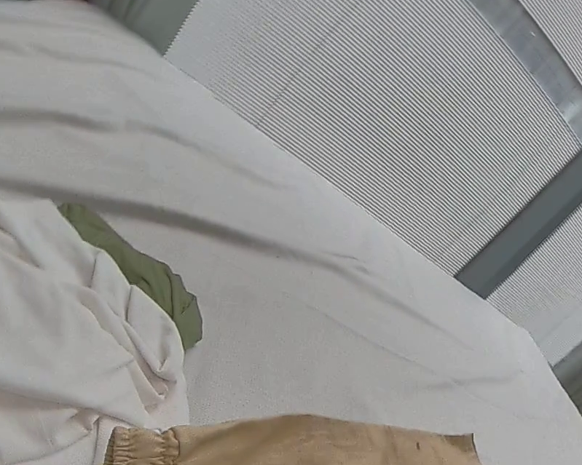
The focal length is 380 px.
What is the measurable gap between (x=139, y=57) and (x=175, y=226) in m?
0.605

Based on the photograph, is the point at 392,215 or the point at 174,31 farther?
the point at 392,215

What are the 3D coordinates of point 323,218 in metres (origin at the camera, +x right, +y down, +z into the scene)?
(0.066, -0.030, 0.794)

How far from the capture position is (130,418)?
0.210 metres

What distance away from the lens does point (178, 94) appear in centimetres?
83.6

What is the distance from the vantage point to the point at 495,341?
36.73 inches

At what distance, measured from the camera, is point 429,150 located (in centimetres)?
120.2

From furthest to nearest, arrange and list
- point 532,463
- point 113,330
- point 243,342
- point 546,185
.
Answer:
point 546,185, point 532,463, point 243,342, point 113,330

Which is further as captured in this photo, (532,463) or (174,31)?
(174,31)

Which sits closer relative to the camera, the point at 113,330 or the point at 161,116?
the point at 113,330

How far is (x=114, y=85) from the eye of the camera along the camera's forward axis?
652 millimetres

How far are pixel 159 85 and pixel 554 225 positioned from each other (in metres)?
1.315

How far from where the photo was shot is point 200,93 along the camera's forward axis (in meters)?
0.954

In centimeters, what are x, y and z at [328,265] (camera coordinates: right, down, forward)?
(6.0, 5.3, 61.8)

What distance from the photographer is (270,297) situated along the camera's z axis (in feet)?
1.513

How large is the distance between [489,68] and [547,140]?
0.364 m

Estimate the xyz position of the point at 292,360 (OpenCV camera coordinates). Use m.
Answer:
(-0.002, 0.136, 0.392)

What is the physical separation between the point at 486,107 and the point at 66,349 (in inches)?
51.19

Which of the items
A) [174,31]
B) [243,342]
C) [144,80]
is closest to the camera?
[243,342]

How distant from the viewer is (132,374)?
240 millimetres

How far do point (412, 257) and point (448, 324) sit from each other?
316 mm

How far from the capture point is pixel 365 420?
375 millimetres

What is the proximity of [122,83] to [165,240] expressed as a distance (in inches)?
16.35
